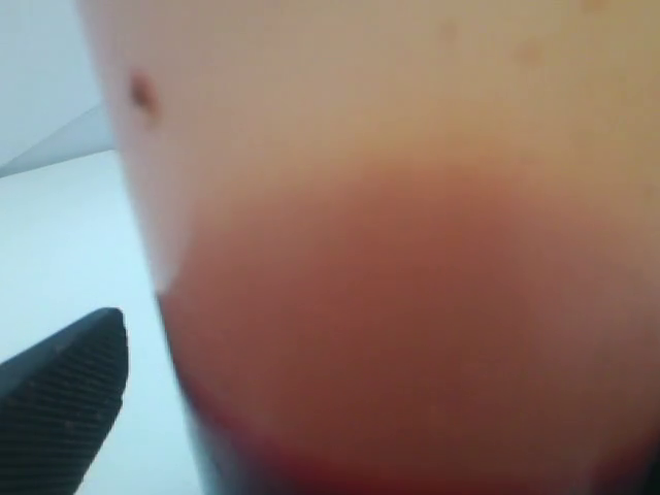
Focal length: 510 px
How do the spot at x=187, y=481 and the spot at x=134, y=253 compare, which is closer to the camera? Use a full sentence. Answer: Of the spot at x=187, y=481 and the spot at x=134, y=253, the lower depth value goes to the spot at x=187, y=481.
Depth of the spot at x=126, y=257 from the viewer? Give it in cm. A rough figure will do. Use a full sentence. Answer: From the look of it, the spot at x=126, y=257 is 24 centimetres from the camera.
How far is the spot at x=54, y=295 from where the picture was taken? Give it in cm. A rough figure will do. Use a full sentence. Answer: The camera depth at the spot at x=54, y=295 is 21 centimetres.
